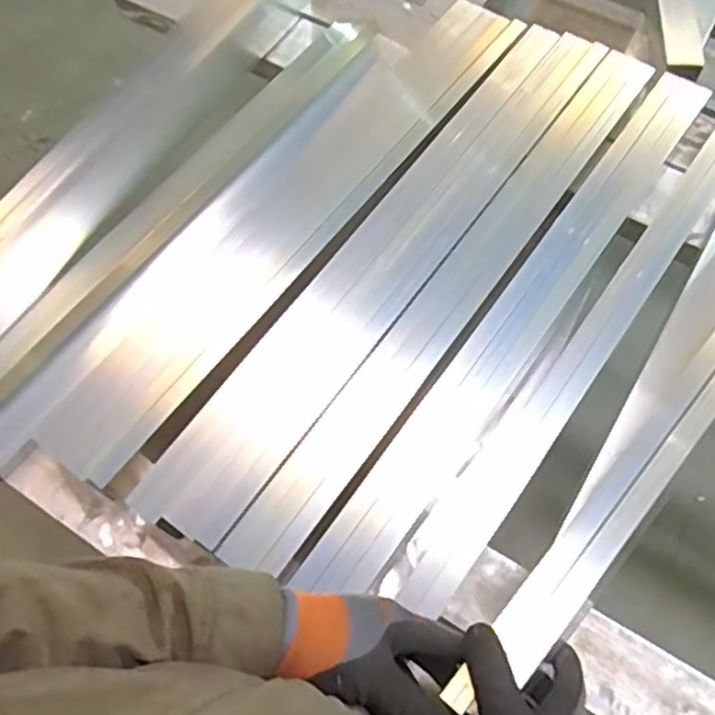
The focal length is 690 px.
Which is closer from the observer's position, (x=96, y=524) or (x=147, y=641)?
(x=147, y=641)

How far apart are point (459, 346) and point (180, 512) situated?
1.031 feet

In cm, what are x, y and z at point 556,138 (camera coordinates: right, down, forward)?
(23.0, -25.4, 80.4)

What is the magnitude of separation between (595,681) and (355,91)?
758mm

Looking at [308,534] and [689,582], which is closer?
[308,534]

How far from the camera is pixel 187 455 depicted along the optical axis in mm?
670

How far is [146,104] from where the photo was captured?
846mm

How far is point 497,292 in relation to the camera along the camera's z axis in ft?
2.369

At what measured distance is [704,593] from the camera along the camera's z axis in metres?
1.388

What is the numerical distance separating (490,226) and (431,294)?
0.105 meters

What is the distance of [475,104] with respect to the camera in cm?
83.2

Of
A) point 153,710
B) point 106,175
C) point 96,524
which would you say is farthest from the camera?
point 106,175

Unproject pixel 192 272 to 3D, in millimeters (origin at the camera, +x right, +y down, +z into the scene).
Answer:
(-181, -93, 761)

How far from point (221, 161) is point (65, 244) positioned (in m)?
0.212

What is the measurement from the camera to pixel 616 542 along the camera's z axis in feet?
1.760

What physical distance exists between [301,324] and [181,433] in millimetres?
163

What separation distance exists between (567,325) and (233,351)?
1.116 ft

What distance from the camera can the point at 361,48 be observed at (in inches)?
36.50

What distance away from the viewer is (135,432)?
68.2 cm

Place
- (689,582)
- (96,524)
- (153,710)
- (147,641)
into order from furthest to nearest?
(689,582)
(96,524)
(147,641)
(153,710)

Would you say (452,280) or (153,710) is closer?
(153,710)

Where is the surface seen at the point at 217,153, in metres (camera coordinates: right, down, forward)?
(-0.176, -0.257, 0.874)

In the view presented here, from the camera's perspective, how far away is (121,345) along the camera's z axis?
721 mm
